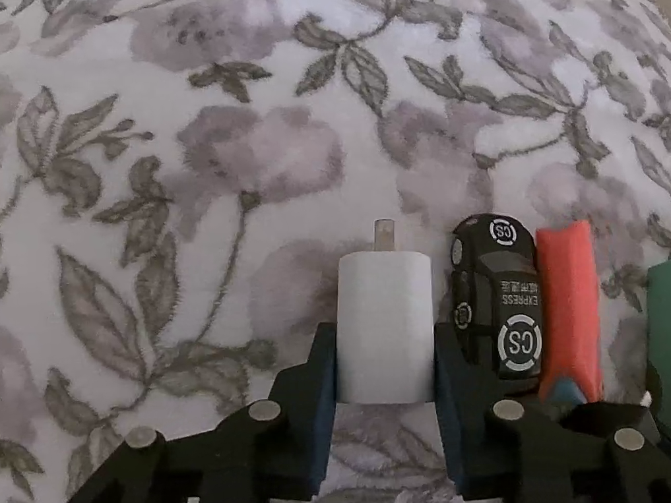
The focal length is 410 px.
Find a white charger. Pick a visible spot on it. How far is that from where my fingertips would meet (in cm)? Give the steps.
Where the fingertips would meet: at (379, 337), depth ~ 13.1 cm
White charger: at (384, 329), depth ~ 10.4 cm
Forward = object depth - fingertip depth = 10.4 - 13.1 = -2.7 cm
Right of the fingertips ~ 0.1 cm
Down from the fingertips ~ -0.9 cm
Distance = sqrt(forward**2 + right**2 + down**2) = sqrt((-2.7)**2 + 0.1**2 + (-0.9)**2) = 2.8 cm
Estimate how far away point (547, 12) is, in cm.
22.4
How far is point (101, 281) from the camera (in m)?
0.124
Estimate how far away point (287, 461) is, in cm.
6.9
